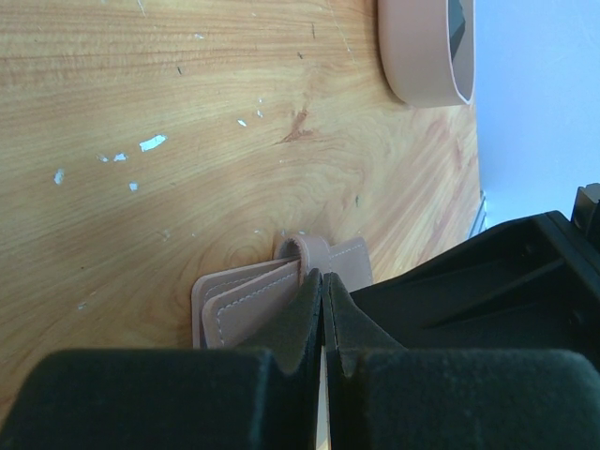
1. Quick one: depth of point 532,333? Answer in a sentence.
The distance between the lens and point 532,333 is 11.7 cm.
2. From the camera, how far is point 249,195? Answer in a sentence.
Point 249,195 lies at roughly 14.4 cm from the camera.
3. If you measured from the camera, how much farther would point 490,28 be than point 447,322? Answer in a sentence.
Point 490,28 is farther from the camera than point 447,322 by 45.1 cm.
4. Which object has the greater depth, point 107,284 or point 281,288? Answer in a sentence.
Of point 107,284 and point 281,288, the one with the larger depth is point 281,288.
